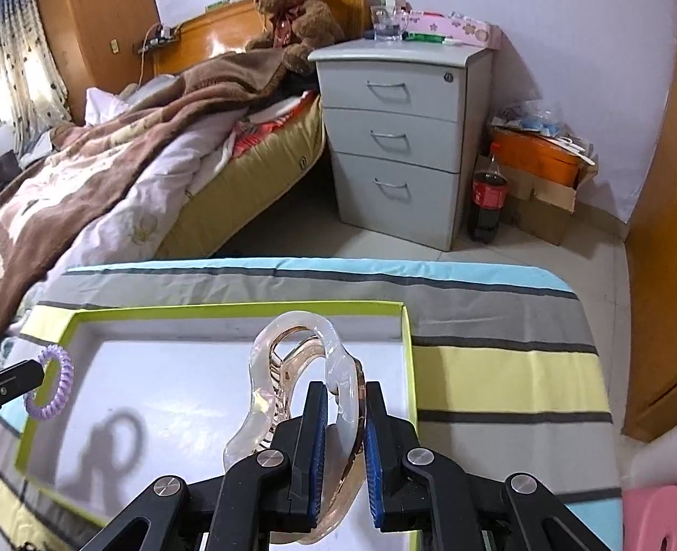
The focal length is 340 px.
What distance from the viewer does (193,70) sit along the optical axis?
35.40 inches

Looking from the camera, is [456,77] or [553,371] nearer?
[553,371]

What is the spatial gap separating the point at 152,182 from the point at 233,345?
0.51 m

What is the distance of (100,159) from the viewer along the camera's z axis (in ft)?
2.85

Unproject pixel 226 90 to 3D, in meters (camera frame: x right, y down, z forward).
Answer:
(-0.305, -0.515, 0.787)

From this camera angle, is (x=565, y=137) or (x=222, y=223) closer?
(x=222, y=223)

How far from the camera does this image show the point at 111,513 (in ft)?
0.46

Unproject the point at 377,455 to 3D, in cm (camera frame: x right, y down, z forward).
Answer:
(0.9, 4.3, 7.2)

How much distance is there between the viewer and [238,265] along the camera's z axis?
286 millimetres

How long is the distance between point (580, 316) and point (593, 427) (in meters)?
0.09

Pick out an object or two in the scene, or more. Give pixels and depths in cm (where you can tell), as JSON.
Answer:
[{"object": "grey three-drawer cabinet", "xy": [403, 144], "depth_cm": 82.0}, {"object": "bed", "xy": [125, 172], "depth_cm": 67.4}, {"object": "brown teddy bear", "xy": [297, 13]}]

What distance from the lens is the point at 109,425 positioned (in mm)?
186

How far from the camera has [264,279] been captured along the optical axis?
27.0 cm

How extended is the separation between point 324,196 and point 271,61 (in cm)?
54.1

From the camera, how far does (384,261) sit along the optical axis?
27.0 centimetres

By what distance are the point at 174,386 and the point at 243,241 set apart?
0.95 metres

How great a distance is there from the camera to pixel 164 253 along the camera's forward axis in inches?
24.48
